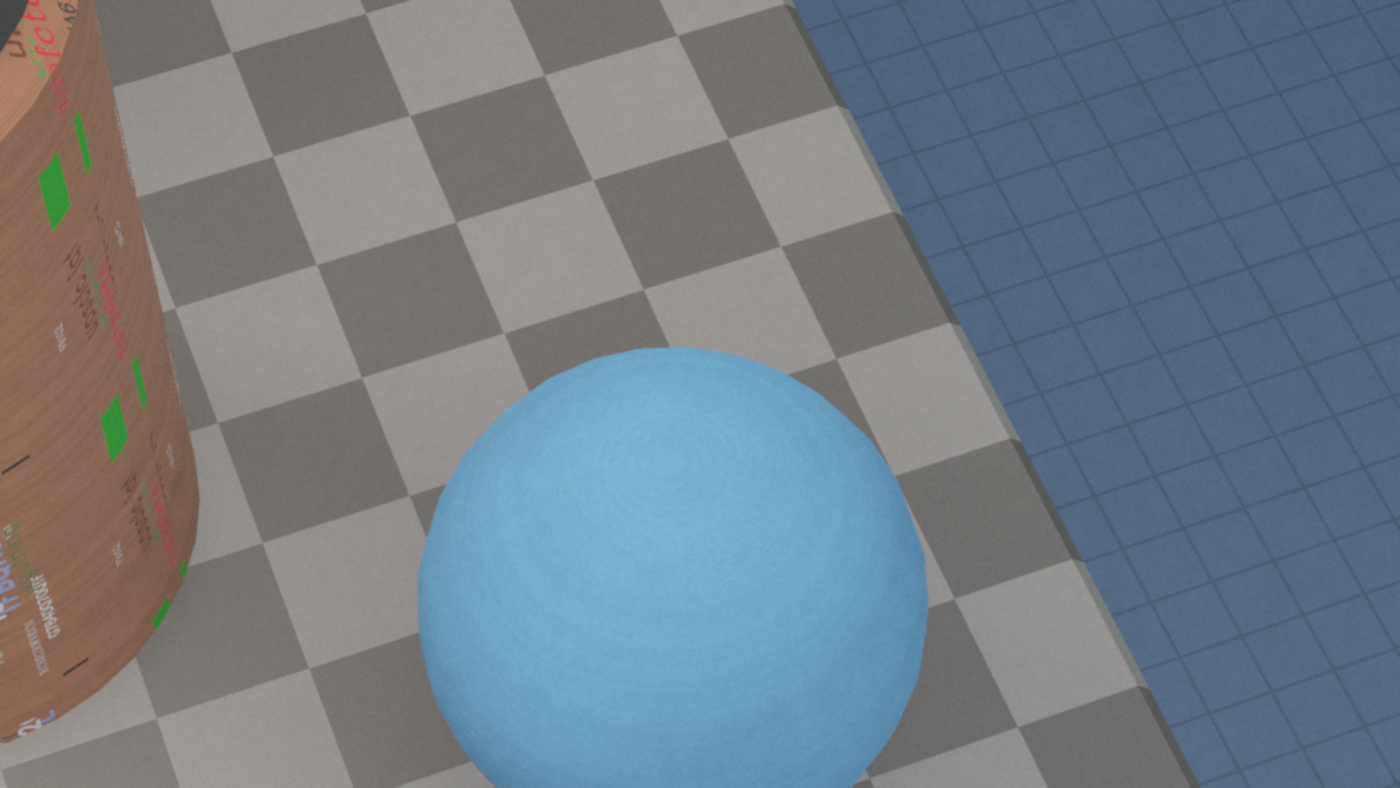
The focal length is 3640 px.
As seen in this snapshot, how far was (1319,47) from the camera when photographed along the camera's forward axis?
141.1 centimetres

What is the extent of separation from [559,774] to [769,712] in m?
0.028

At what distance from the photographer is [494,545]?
1.485 feet

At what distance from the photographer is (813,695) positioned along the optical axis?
450mm

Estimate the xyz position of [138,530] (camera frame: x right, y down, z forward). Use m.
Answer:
(-0.075, 0.018, 0.487)

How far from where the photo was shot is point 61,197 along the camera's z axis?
0.428 meters

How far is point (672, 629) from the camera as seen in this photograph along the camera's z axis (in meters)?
0.443

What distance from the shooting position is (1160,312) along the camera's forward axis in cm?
134.1

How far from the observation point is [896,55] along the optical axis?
4.628 feet

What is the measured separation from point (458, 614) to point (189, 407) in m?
0.094

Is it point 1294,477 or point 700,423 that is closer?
point 700,423

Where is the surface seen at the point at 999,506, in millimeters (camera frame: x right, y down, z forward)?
(43, 16, 524)

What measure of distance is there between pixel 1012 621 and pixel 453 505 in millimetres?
92

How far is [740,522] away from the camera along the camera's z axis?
446 mm

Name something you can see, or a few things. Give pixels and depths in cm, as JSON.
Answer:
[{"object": "ball", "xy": [672, 583], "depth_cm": 44.3}]

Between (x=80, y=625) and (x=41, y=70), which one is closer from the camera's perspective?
(x=41, y=70)

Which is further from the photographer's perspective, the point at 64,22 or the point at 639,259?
the point at 639,259

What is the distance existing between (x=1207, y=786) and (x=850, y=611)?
80.1 centimetres
